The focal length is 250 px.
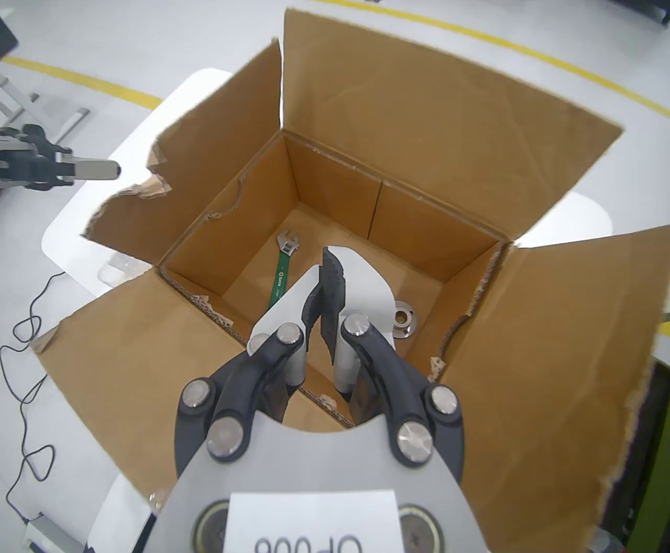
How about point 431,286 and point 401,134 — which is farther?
point 431,286

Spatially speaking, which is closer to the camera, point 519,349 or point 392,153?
point 519,349

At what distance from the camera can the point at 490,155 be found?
206 millimetres

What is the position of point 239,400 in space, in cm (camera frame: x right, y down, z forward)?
(-2.2, 3.5, 6.6)

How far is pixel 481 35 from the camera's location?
1.517m

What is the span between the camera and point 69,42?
5.815 ft

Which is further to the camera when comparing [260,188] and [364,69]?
[260,188]

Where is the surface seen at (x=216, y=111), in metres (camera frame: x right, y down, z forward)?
(-0.089, -0.136, 0.209)

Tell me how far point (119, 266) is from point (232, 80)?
33.5 cm

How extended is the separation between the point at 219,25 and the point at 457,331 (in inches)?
96.25

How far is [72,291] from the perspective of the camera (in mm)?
1109

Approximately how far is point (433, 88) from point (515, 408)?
0.247 metres

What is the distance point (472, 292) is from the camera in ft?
0.810

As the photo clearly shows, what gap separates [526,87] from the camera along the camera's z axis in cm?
16.0

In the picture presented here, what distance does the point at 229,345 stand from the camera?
0.230 m

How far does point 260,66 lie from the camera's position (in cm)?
21.7

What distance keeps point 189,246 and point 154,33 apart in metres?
2.463

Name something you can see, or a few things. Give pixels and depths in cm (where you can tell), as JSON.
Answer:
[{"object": "small metal ring", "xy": [404, 319]}, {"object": "green-handled wrench", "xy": [280, 278], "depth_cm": 41.3}, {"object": "box", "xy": [445, 130], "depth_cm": 21.1}]
